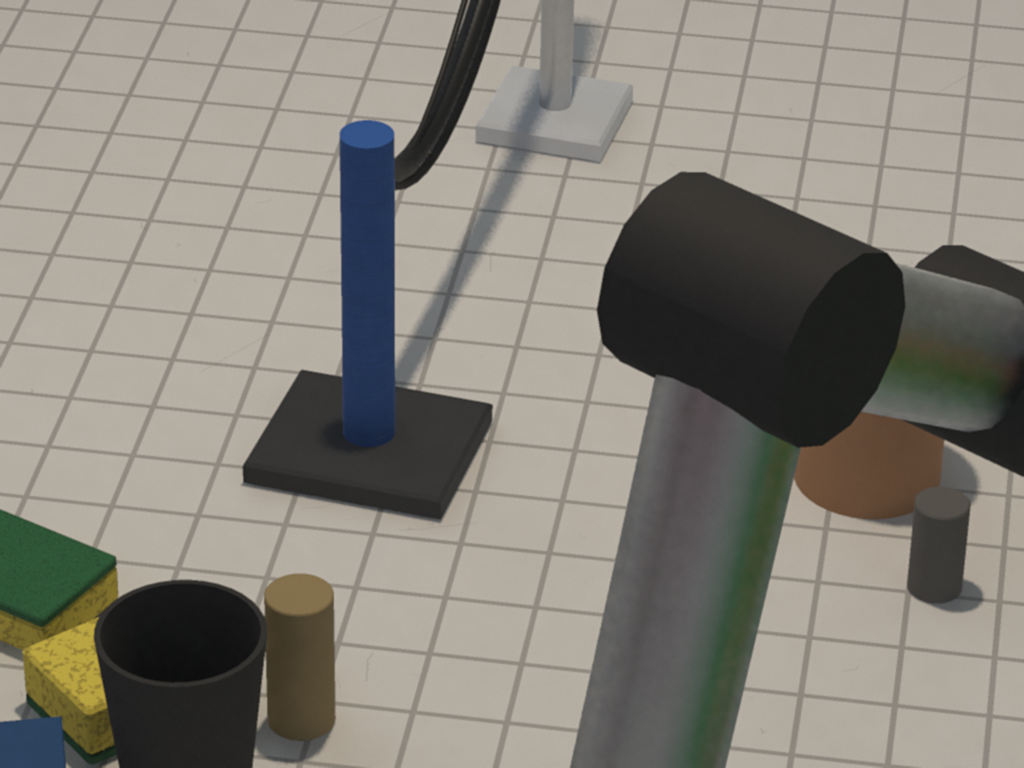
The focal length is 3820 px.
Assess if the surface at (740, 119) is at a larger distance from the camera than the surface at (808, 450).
yes

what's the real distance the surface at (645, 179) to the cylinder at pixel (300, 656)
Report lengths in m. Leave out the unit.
0.58

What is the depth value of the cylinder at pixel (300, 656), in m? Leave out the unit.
1.87

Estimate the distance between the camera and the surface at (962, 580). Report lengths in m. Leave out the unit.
2.00

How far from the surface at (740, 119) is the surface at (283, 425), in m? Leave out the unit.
0.45

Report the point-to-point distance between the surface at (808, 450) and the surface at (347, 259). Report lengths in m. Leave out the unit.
0.27

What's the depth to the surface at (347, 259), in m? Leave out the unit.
2.02

